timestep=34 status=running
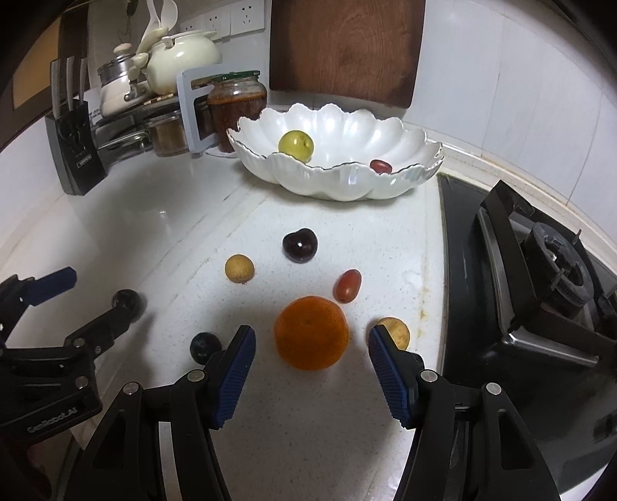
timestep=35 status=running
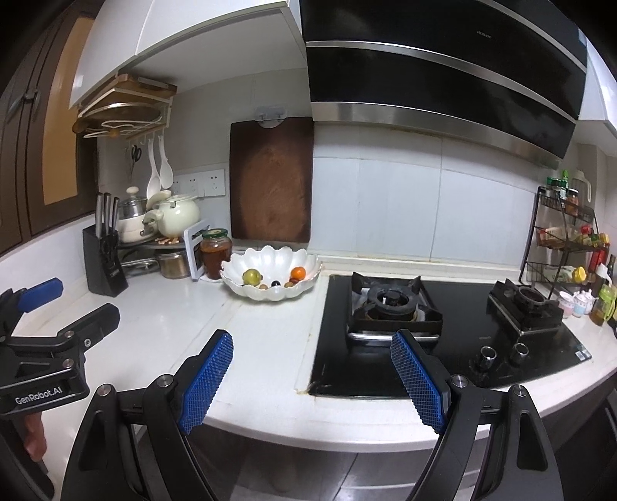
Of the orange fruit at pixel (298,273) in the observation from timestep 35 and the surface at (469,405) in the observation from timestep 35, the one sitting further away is the orange fruit at pixel (298,273) in the observation from timestep 35.
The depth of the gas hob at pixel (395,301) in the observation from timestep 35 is 509 mm.
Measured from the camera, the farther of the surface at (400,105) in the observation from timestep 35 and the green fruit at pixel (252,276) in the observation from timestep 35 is the green fruit at pixel (252,276) in the observation from timestep 35.
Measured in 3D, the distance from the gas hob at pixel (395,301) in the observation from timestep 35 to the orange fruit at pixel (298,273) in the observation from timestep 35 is 283 mm.
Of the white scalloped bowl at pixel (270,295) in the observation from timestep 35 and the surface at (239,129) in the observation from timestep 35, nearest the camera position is the white scalloped bowl at pixel (270,295) in the observation from timestep 35.
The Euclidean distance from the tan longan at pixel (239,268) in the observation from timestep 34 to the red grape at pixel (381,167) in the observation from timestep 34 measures 234 mm.
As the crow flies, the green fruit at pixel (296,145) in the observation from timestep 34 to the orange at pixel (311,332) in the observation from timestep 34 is 249 mm.
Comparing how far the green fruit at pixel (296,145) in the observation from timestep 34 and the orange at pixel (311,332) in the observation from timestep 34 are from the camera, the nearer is the orange.
